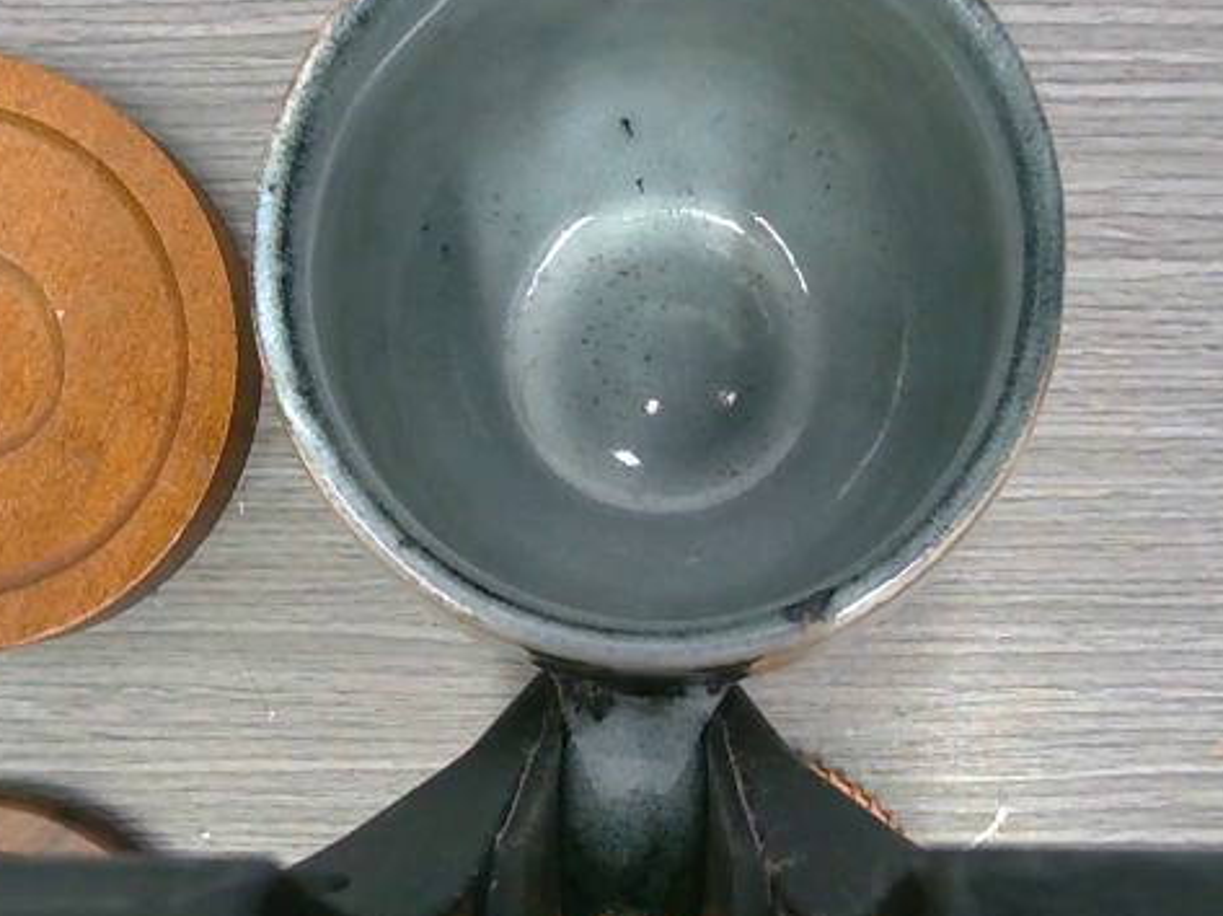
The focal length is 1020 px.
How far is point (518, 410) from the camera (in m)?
0.13
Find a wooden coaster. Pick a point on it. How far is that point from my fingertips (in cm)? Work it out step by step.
Where the fingertips would meet: at (635, 695), depth ≈ 14.9 cm
Wooden coaster: at (47, 379), depth ≈ 18.9 cm
Ahead = object depth − fingertip depth = 18.9 − 14.9 = 4.0 cm
Right of the fingertips ≈ -11.1 cm
Down from the fingertips ≈ -5.4 cm
Distance = √(ahead² + right² + down²) = √(4.0² + (-11.1)² + (-5.4)²) = 13.0 cm
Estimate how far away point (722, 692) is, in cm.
12.9
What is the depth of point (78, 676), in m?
0.20
